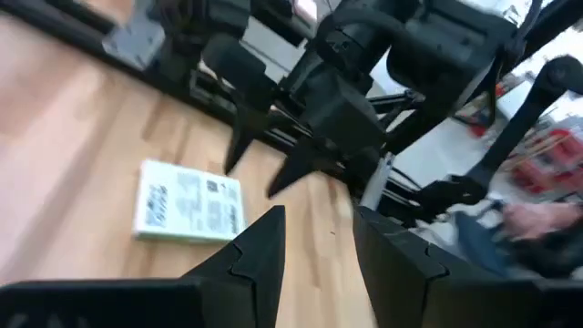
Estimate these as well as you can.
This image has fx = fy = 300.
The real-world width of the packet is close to 0.12 m.
